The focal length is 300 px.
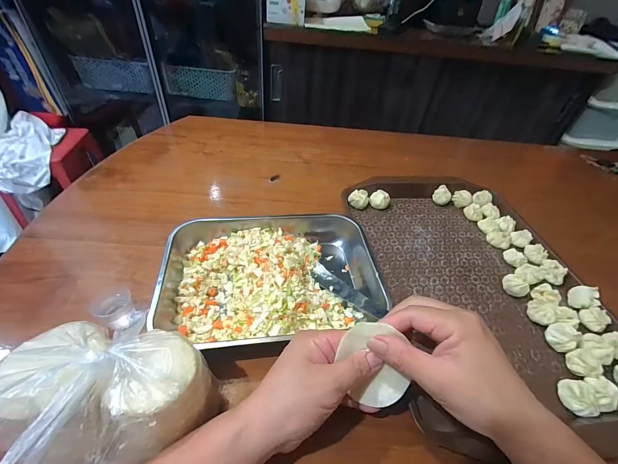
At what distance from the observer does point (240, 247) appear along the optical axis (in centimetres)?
39.1

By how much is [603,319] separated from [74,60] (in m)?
1.922

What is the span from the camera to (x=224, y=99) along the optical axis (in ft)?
4.675

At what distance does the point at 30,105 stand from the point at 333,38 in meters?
1.368

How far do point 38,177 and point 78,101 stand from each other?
48.6 cm

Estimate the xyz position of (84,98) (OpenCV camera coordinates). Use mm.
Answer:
(-1116, -665, 1478)

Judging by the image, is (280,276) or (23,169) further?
(23,169)

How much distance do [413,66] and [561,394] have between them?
1.334 metres

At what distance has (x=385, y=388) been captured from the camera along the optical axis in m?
0.254

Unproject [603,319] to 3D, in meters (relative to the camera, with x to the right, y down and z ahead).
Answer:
(0.368, 0.109, 0.371)

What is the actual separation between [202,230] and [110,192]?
0.635 ft

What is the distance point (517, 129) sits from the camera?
143.5cm

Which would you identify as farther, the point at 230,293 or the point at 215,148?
the point at 215,148

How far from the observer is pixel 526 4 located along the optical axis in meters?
1.199

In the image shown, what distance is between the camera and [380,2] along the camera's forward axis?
127.9 cm

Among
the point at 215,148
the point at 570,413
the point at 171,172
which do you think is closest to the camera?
the point at 570,413

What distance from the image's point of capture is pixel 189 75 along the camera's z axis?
1363mm

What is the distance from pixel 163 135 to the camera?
645 millimetres

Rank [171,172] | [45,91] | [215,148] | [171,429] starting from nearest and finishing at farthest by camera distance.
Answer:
[171,429]
[171,172]
[215,148]
[45,91]

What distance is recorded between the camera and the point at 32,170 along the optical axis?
1183mm

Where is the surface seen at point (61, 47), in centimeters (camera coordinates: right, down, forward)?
(-111.7, -83.2, 134.0)

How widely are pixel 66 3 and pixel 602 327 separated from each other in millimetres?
2056

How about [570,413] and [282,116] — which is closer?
[570,413]
